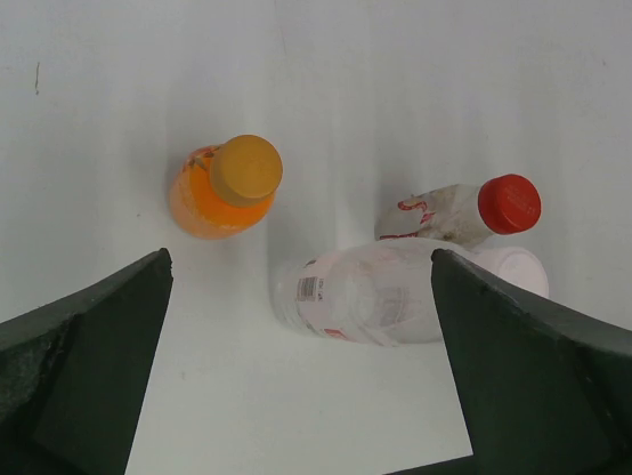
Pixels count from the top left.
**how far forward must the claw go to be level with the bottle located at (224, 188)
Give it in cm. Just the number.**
8.8

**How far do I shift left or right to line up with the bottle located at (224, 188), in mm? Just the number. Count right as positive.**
-44

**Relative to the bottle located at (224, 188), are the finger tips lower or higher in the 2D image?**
lower

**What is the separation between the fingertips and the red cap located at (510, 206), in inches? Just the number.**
8.0

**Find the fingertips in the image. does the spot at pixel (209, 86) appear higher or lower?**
higher

